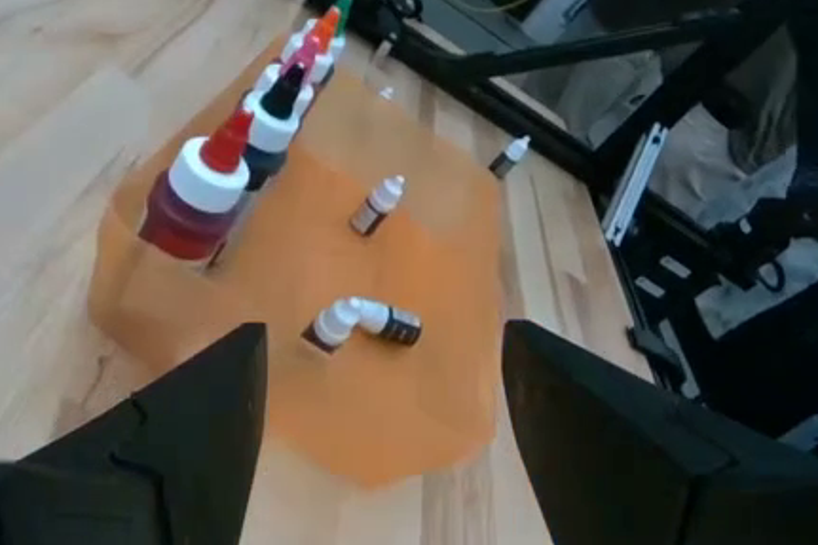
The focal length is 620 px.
Tell me if the tool tip is pointed at the small white bottle at (x=382, y=200) with no more than 3 centimeters of miss. No
I need the approach-axis distance from the fingertips to the small white bottle at (x=382, y=200). Give it in centimetres. Still 30.1 centimeters.
